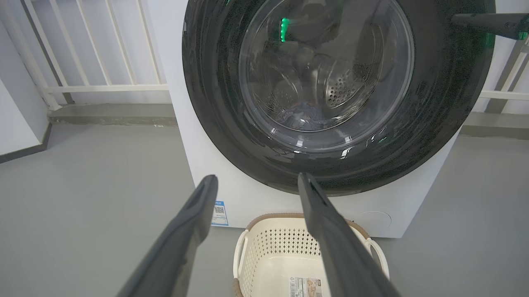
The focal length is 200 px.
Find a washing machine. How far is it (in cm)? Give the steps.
Position in the image: (325, 87)
Opposite edges: (177, 118), (464, 118)
Apparent span = 464 − 177 = 287 px
True span ≈ 51.0 cm
Depth = focal length × true span ÷ apparent span = 200 × 51.0 ÷ 287 = 35.5 cm
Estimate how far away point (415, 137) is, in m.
0.337
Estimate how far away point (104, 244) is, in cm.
56.5
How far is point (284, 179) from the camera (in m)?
0.425
